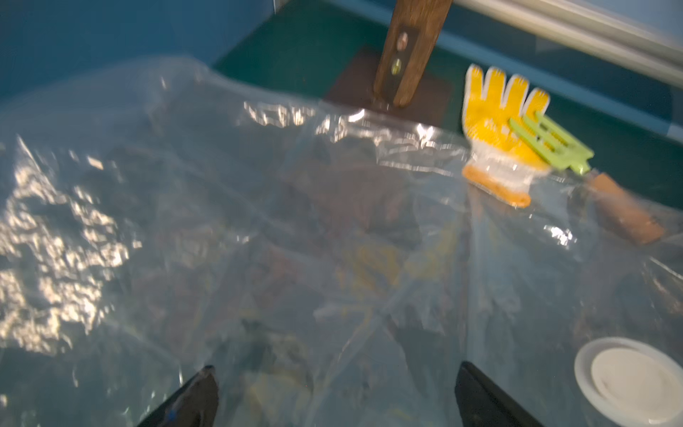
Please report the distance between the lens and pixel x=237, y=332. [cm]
16 cm.
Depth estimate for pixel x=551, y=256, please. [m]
0.21 m.
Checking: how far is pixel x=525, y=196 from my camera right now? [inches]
10 in.
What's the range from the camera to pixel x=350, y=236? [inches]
8 in.
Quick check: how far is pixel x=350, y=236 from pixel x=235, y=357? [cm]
11 cm.
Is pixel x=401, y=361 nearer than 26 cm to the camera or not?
Yes.
